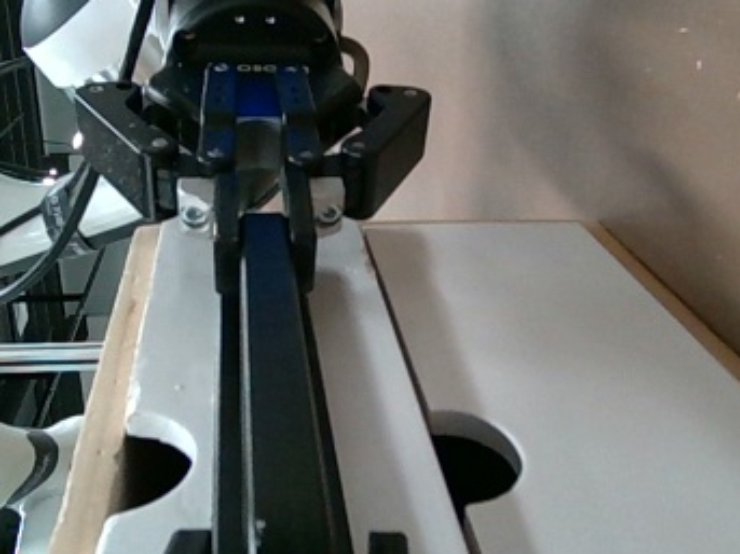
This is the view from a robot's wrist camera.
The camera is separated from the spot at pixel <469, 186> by 61.0 cm.
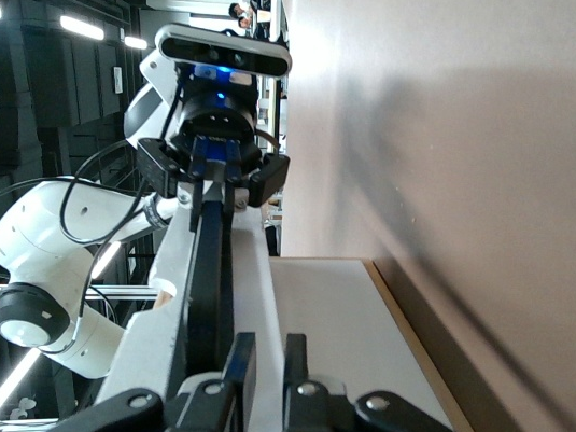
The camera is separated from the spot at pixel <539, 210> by 19.2 cm.
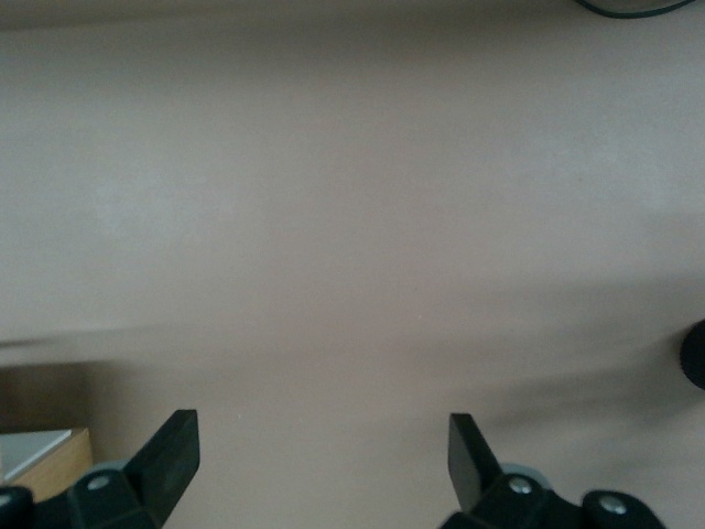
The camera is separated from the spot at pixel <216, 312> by 52.9 cm.
